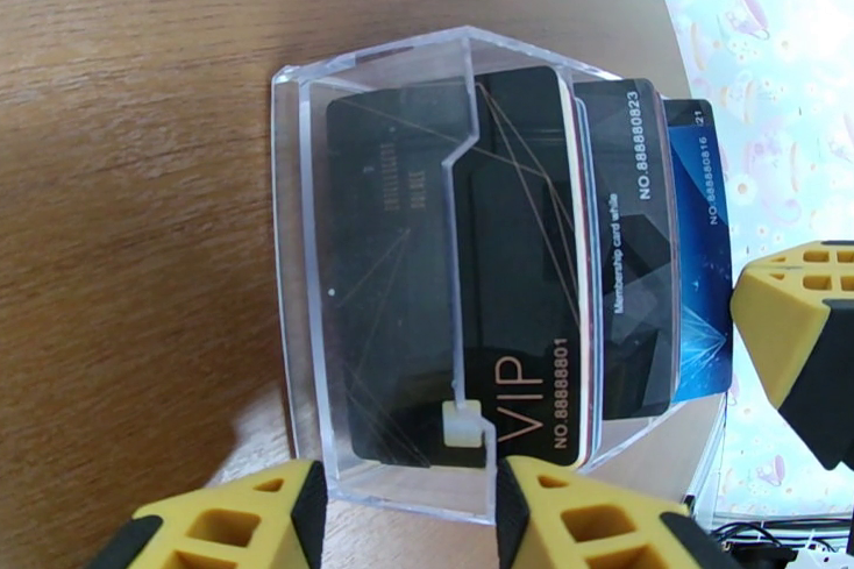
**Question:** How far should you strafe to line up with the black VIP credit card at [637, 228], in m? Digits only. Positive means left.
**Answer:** -0.049

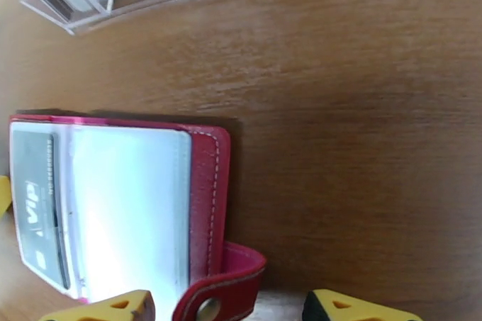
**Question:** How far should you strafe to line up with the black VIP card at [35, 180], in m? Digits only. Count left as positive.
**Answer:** +0.116

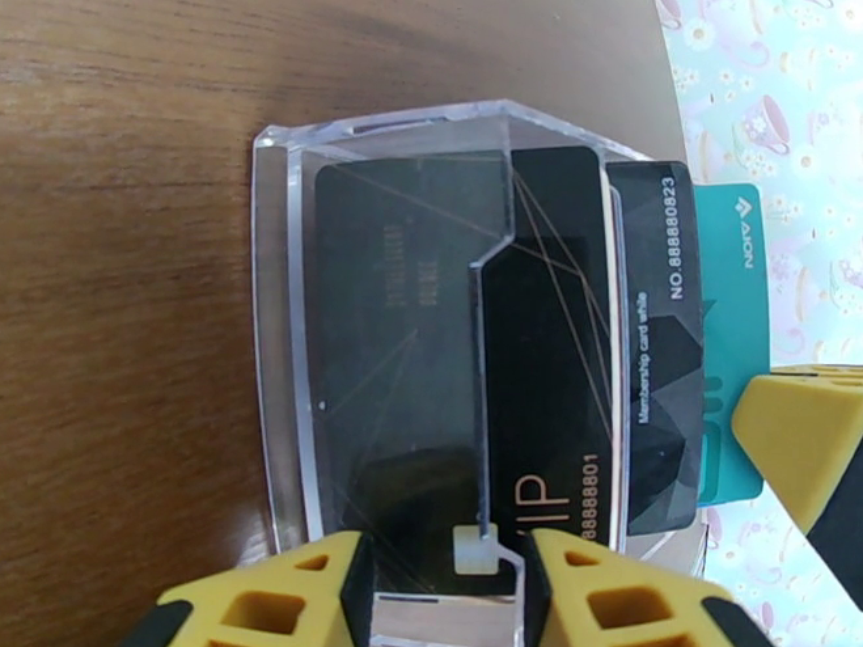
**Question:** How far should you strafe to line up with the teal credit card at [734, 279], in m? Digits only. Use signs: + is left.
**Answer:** -0.074

